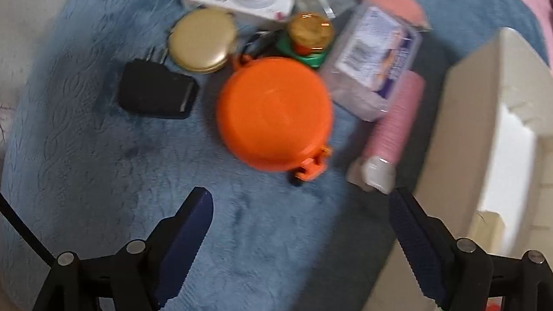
bigger irl: the gold round compact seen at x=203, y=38 or the orange round case seen at x=273, y=108? the orange round case
In the image, does the gold round compact appear up or down from the orange round case seen at x=273, y=108? up
